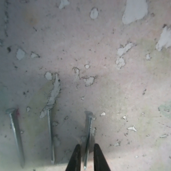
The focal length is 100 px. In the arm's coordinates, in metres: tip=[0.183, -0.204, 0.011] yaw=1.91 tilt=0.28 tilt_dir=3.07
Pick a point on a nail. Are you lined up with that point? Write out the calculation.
Nail: at (89, 127)
Where the gripper would land: (86, 145)
Offset right in the picture ~ 0.003 m
Offset up in the picture ~ 0.019 m
Picture right, in the arm's axes = (cos(yaw), sin(yaw)) = (cos(1.91), sin(1.91)) = (-0.333, 0.943)
Picture up, in the arm's axes = (-sin(yaw), cos(yaw)) = (-0.943, -0.333)
Move = offset right * picture right + offset up * picture up = 0.003 * (-0.333, 0.943) + 0.019 * (-0.943, -0.333) = (-0.019, -0.003) m
Target = tip + move = (0.183, -0.204) + (-0.019, -0.003) = (0.164, -0.207) m
Length of the move = sqrt((-0.019)**2 + (-0.003)**2) = 0.019 m
Lined up (within 0.02 m)? 0.019 < 0.02, so yes
